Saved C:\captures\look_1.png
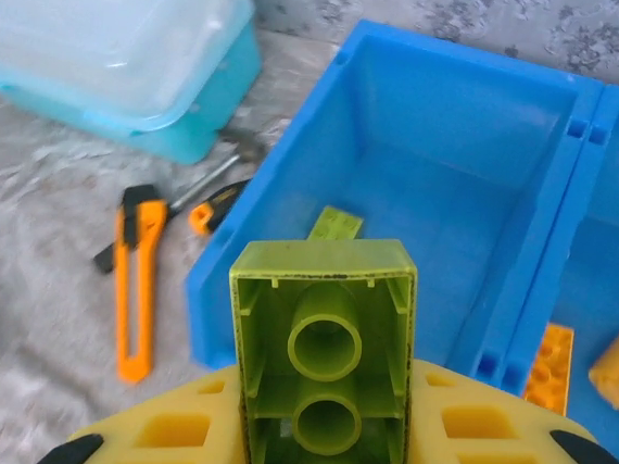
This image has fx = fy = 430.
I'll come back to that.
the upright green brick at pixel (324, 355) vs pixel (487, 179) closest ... The upright green brick at pixel (324, 355)
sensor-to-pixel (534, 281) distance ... 190mm
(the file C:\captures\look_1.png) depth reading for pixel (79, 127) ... 422mm
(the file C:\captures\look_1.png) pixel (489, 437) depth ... 70mm
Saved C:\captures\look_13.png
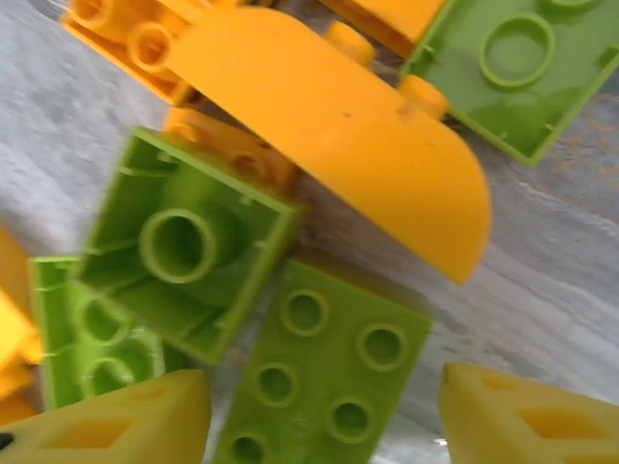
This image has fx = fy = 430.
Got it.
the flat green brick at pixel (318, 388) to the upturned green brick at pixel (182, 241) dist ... 39mm
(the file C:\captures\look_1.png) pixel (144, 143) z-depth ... 378mm
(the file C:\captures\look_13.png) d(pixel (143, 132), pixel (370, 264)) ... 57mm
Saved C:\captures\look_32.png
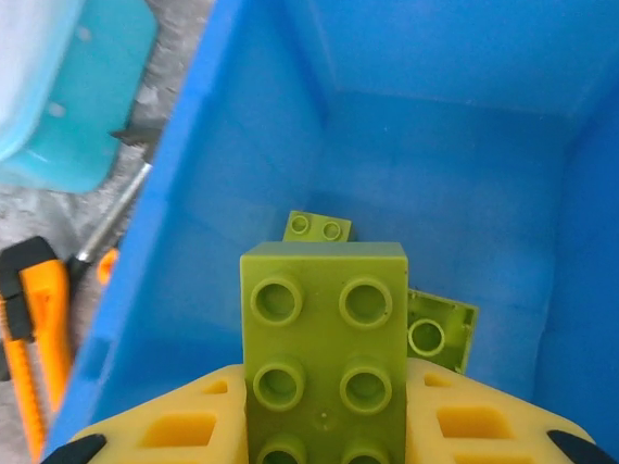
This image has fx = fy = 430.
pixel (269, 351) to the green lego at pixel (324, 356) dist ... 10mm
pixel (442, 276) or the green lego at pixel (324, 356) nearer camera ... The green lego at pixel (324, 356)
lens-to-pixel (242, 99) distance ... 153mm
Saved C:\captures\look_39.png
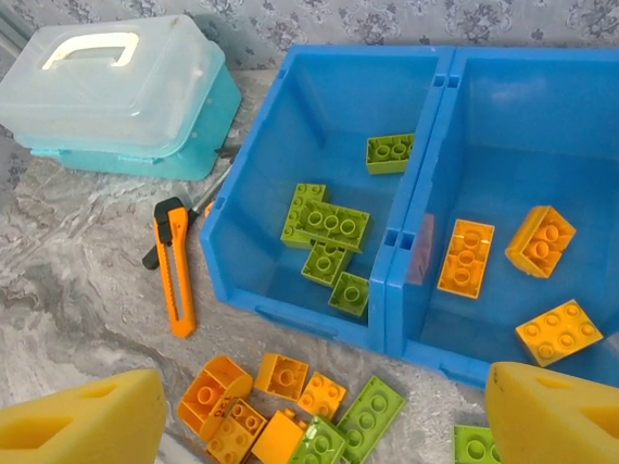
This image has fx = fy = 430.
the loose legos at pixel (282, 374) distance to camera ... 365mm
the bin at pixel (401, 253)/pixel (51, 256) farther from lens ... Pixel (51, 256)
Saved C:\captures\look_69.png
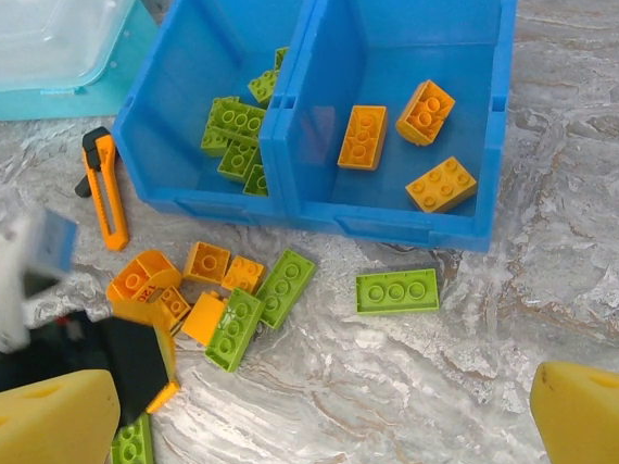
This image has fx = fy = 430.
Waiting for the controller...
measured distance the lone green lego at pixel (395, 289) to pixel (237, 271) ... 143mm
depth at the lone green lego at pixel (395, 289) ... 336mm
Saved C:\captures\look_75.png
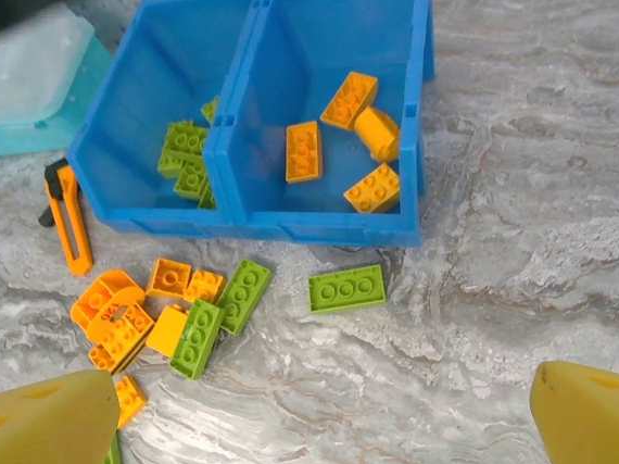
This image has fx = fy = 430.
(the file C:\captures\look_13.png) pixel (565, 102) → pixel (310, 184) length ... 55mm
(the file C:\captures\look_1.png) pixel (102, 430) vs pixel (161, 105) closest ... Pixel (102, 430)
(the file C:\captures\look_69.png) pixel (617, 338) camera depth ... 284mm
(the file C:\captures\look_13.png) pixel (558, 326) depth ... 95mm
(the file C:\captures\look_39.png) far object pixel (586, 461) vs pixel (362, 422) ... Pixel (362, 422)
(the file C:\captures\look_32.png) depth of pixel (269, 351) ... 78mm
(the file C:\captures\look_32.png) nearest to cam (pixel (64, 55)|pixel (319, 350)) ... Pixel (319, 350)
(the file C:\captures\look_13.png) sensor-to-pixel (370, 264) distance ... 101mm
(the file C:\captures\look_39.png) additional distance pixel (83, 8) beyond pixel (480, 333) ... 238mm
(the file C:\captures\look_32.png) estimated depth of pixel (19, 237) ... 277mm
